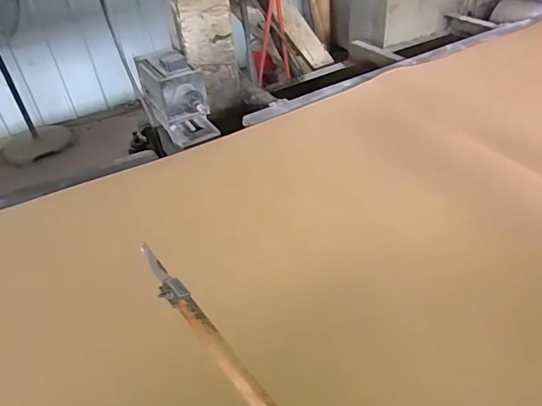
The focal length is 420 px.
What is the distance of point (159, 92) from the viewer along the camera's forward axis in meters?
1.314

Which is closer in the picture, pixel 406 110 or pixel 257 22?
pixel 406 110

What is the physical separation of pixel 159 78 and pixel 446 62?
100.5 centimetres

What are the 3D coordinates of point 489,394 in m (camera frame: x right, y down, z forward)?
(0.615, 0.539, 1.185)

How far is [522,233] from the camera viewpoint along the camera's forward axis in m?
1.144

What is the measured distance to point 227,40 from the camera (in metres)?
1.543

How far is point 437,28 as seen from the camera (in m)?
2.327

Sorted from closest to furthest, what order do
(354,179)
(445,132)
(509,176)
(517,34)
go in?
(354,179), (509,176), (445,132), (517,34)

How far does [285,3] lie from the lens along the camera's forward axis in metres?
1.839

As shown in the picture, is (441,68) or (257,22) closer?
(441,68)

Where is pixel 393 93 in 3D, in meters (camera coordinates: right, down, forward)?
(0.428, -0.381, 1.475)

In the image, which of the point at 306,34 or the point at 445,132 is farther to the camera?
the point at 306,34

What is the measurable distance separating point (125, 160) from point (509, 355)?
1.247 metres

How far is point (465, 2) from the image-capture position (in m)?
2.326

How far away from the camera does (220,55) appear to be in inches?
61.58

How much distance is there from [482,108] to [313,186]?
31.67 inches

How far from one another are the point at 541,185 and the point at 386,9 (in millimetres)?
1333

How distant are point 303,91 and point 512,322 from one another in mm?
1318

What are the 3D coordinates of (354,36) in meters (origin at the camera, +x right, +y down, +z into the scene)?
(0.461, -0.926, 2.350)

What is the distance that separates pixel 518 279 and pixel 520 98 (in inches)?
21.16

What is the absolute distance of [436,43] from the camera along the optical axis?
2292 millimetres

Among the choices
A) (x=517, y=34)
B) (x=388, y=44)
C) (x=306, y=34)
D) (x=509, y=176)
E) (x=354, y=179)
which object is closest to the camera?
(x=354, y=179)

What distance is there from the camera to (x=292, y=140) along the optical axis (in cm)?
138.2
